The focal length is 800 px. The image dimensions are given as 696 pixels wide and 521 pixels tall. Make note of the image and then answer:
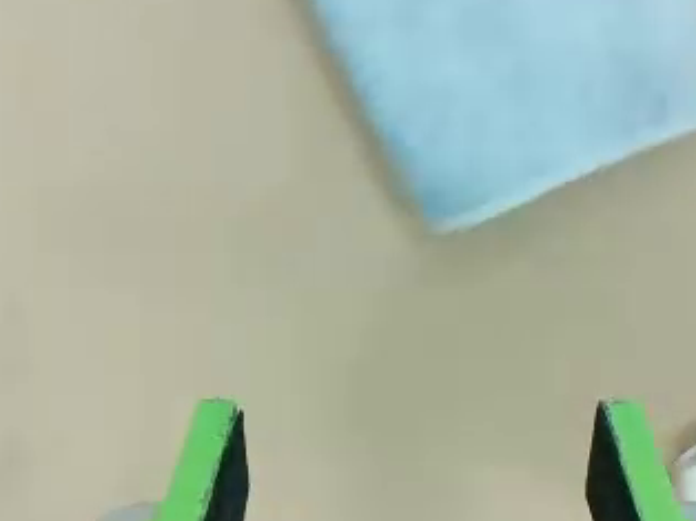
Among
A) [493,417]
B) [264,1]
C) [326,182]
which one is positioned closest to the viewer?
[264,1]

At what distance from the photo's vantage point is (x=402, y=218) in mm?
363

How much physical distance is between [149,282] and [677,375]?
0.275 m

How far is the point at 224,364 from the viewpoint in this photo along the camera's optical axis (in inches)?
14.77

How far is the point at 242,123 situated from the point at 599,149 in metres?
0.164

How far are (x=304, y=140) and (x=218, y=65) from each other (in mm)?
50

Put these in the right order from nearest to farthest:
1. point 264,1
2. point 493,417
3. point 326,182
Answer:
point 264,1, point 326,182, point 493,417

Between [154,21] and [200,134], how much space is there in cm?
5.3

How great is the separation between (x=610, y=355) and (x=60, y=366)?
27.3cm

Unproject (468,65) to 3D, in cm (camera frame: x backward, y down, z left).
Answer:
(-34.5, -8.6, -5.3)

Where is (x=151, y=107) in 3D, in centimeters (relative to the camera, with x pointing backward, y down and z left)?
(-33.8, -6.6, 8.6)

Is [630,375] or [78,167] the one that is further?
[630,375]

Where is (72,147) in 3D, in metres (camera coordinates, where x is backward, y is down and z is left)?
(-0.339, -0.049, 0.122)

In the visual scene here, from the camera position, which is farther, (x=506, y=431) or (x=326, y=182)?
(x=506, y=431)

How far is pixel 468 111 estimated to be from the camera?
13.80 inches

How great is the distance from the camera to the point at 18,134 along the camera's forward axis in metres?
0.335

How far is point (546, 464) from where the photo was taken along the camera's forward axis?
408 millimetres

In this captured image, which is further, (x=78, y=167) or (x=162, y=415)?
(x=162, y=415)

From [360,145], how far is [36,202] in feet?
0.487

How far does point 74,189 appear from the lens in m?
0.345

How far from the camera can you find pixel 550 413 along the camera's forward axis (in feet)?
1.312

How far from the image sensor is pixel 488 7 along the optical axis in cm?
33.9

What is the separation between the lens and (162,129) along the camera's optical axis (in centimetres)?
34.1
